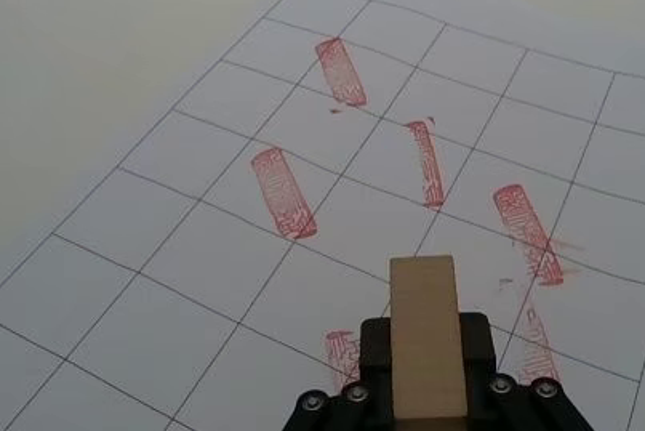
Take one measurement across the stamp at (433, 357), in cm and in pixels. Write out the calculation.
Actual span ≈ 1.8 cm
Endpoints: (389, 359), (464, 356)
Apparent span = √((464 - 389)² + (359 - 356)²) = 75 px
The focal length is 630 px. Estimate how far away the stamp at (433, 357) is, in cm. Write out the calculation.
Depth = focal length × actual span / apparent span = 630 × 1.8 / 75 = 15.1 cm
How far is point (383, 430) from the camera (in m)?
0.144
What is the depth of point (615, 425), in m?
0.179
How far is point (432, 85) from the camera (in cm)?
24.5
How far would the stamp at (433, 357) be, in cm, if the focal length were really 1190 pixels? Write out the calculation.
Depth = focal length × actual span / apparent span = 1190 × 1.8 / 75 = 28.6 cm
